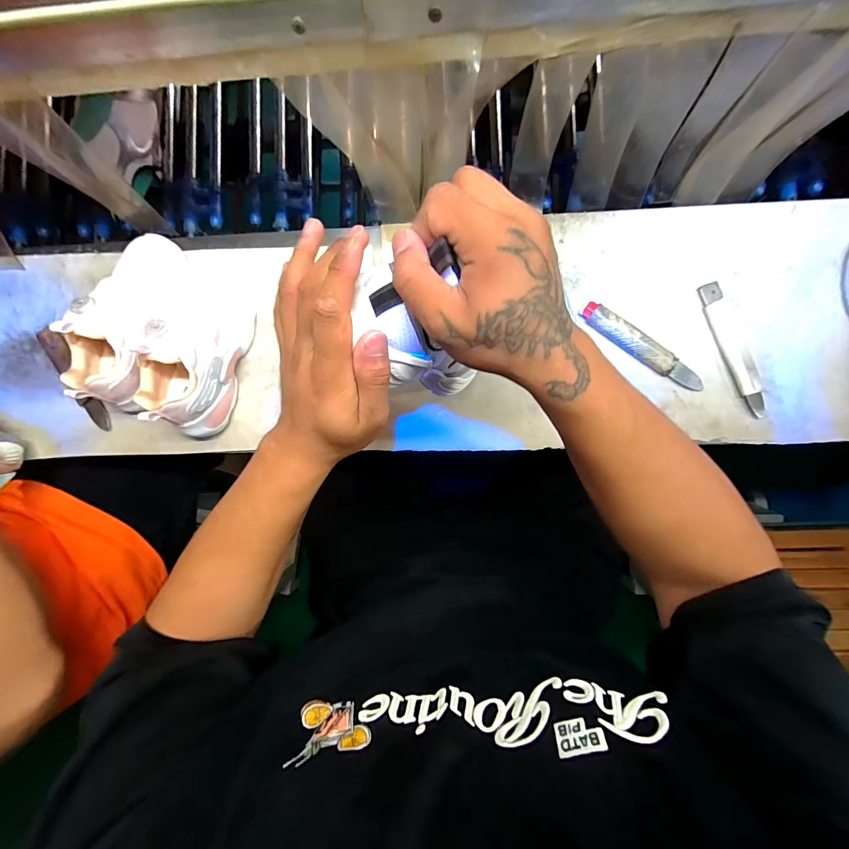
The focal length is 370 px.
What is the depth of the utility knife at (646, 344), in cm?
44.6
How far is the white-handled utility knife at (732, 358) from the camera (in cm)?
43.9
